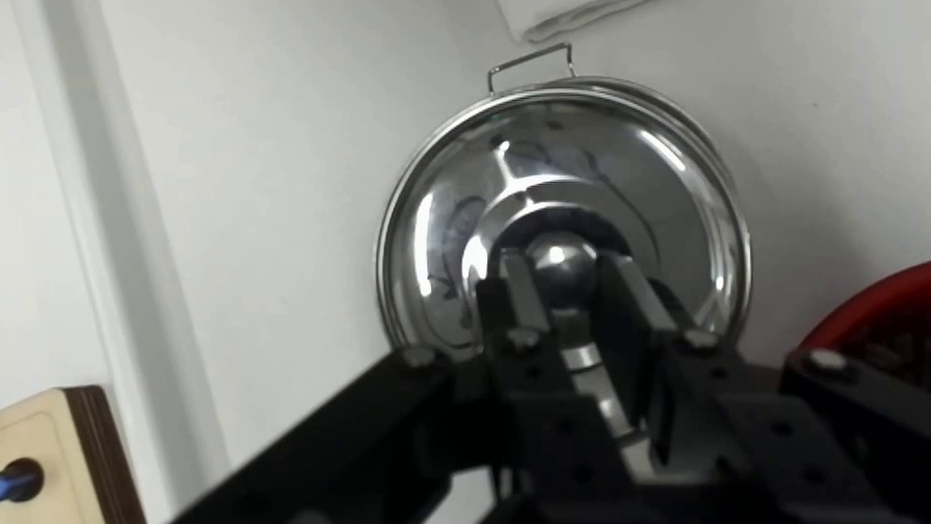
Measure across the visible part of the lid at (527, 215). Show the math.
True size: about 9.3 cm
Endpoints: (382, 226), (733, 200)
Apparent size = sqrt((733 - 382)^2 + (226 - 200)^2) = 352 px
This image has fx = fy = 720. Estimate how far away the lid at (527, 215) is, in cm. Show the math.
Distance from the camera = focal length * true size / apparent size = 720 * 9.3 / 352 = 19.0 cm
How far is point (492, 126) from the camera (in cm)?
19.9
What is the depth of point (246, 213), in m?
0.30
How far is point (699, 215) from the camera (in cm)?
19.0
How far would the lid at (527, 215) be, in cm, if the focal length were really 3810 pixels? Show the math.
Distance from the camera = focal length * true size / apparent size = 3810 * 9.3 / 352 = 100.7 cm
